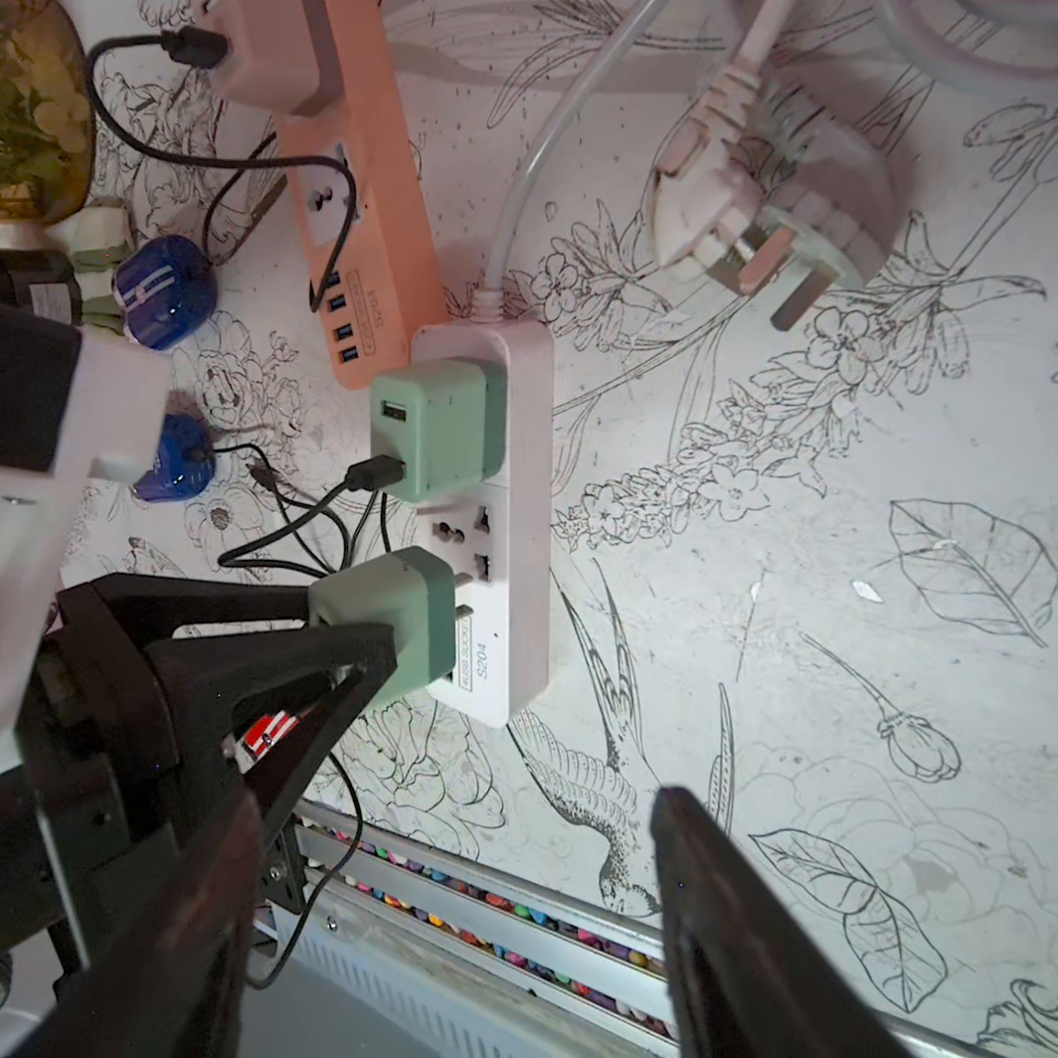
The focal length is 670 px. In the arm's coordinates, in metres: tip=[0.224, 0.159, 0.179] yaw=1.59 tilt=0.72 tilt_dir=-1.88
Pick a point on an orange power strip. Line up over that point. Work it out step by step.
Orange power strip: pixel (359, 174)
Going straight down, the gripper lands at: (791, 509)
Gap right in the picture: about -0.168 m
Gap up in the picture: about 0.107 m
Picture right, in the arm's axes = (cos(yaw), sin(yaw)) = (cos(1.59), sin(1.59)) = (-0.019, 1.000)
Picture up, in the arm's axes = (-sin(yaw), cos(yaw)) = (-1.000, -0.019)
Move = gap right * picture right + gap up * picture up = -0.168 * (-0.019, 1.000) + 0.107 * (-1.000, -0.019) = (-0.104, -0.170) m
Target = tip + move = (0.224, 0.159) + (-0.104, -0.170) = (0.120, -0.011) m
Distance to move = sqrt((-0.104)^2 + (-0.170)^2) = 0.199 m
Lined up to begin with (within 0.02 m)? 0.199 >= 0.02, so no
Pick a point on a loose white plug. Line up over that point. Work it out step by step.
Loose white plug: pixel (707, 188)
Going straight down, the gripper lands at: (791, 509)
Gap right in the picture: about -0.025 m
Gap up in the picture: about 0.094 m
Picture right, in the arm's axes = (cos(yaw), sin(yaw)) = (cos(1.59), sin(1.59)) = (-0.019, 1.000)
Picture up, in the arm's axes = (-sin(yaw), cos(yaw)) = (-1.000, -0.019)
Move = gap right * picture right + gap up * picture up = -0.025 * (-0.019, 1.000) + 0.094 * (-1.000, -0.019) = (-0.094, -0.027) m
Target = tip + move = (0.224, 0.159) + (-0.094, -0.027) = (0.130, 0.132) m
Distance to move = sqrt((-0.094)^2 + (-0.027)^2) = 0.098 m
Lined up to begin with (within 0.02 m)? 0.098 >= 0.02, so no
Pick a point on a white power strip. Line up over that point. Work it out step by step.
White power strip: pixel (524, 442)
Going straight down, the gripper lands at: (791, 509)
Gap right in the picture: about -0.092 m
Gap up in the picture: about 0.011 m
Picture right, in the arm's axes = (cos(yaw), sin(yaw)) = (cos(1.59), sin(1.59)) = (-0.019, 1.000)
Picture up, in the arm's axes = (-sin(yaw), cos(yaw)) = (-1.000, -0.019)
Move = gap right * picture right + gap up * picture up = -0.092 * (-0.019, 1.000) + 0.011 * (-1.000, -0.019) = (-0.009, -0.092) m
Target = tip + move = (0.224, 0.159) + (-0.009, -0.092) = (0.215, 0.067) m
Distance to move = sqrt((-0.009)^2 + (-0.092)^2) = 0.092 m
Lined up to begin with (within 0.02 m)? 0.092 >= 0.02, so no
